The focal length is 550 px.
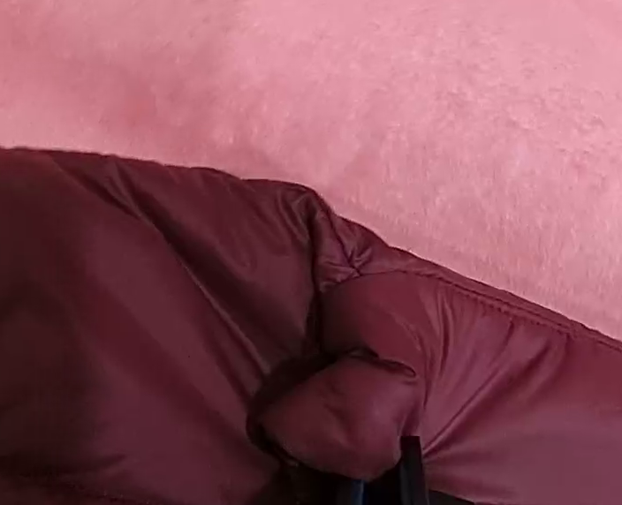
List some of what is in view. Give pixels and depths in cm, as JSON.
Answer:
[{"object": "pink blanket", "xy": [381, 53], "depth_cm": 15.7}]

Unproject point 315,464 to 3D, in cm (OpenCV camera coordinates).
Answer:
(0.0, 3.8, 9.3)

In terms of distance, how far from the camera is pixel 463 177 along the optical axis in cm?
15.5

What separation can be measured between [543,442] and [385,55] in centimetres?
11.8

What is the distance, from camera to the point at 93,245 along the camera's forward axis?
0.318ft

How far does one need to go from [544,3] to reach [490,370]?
144 millimetres

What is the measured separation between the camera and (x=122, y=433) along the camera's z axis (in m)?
0.088

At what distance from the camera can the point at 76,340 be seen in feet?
0.297

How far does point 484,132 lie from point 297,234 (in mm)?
78

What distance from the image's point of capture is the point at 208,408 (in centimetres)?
9.5

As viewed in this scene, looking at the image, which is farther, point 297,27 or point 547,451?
point 297,27

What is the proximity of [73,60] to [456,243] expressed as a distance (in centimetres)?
12.2

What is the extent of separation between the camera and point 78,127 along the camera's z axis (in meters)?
0.135

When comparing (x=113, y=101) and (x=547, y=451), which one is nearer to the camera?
(x=547, y=451)

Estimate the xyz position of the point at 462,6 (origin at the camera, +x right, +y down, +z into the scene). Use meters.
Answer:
(0.049, -0.085, 0.167)

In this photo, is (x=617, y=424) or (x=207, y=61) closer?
(x=617, y=424)

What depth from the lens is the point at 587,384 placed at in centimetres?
11.8

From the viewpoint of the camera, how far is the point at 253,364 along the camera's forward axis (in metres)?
0.102
